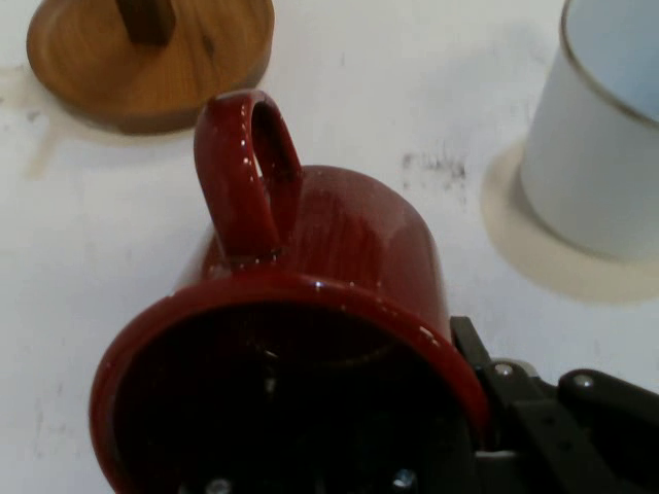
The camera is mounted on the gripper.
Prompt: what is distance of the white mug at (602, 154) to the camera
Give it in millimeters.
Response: Roughly 250 millimeters

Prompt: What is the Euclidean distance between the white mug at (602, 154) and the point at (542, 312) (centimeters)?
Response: Roughly 7.7 centimeters

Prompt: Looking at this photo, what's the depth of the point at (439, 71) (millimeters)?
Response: Roughly 373 millimeters

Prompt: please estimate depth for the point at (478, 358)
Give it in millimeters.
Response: Roughly 147 millimeters

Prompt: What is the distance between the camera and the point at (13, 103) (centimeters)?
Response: Roughly 37.3 centimeters

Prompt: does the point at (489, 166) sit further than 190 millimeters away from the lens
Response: Yep

